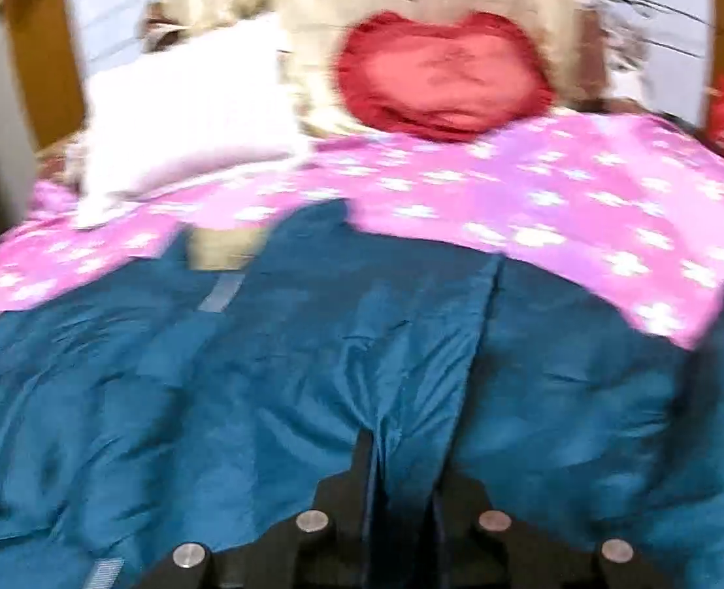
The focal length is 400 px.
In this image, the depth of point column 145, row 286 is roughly 30.4cm.
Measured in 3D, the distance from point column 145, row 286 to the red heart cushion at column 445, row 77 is 67.3cm.
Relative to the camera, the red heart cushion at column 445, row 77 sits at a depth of 70.1cm.
